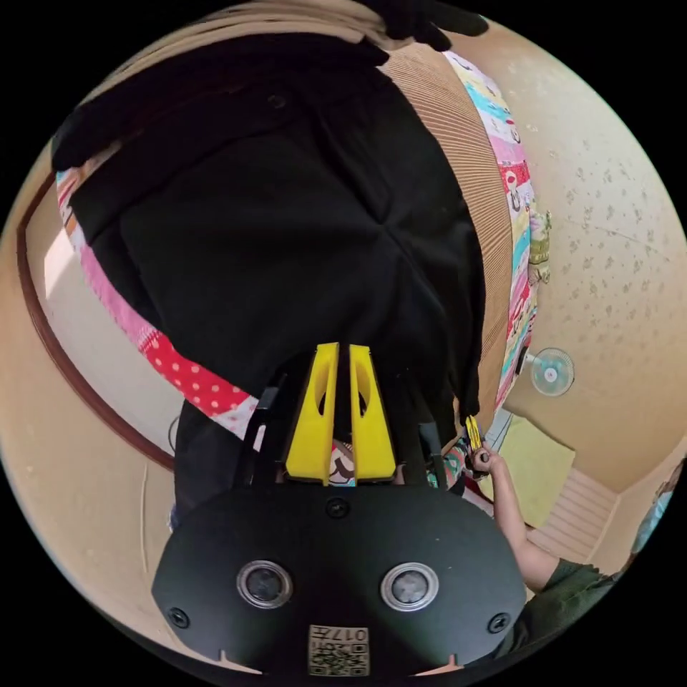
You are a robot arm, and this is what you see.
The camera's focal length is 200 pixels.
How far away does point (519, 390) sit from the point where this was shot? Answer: I'd say 1538 mm.
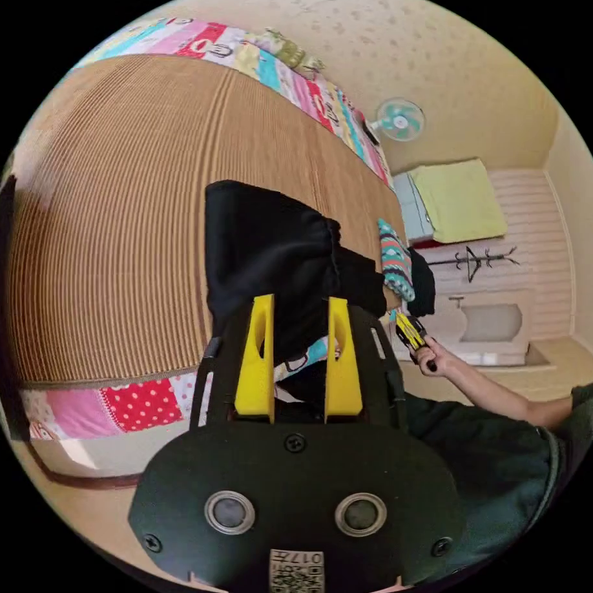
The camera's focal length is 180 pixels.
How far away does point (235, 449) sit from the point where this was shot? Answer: I'd say 43 mm.
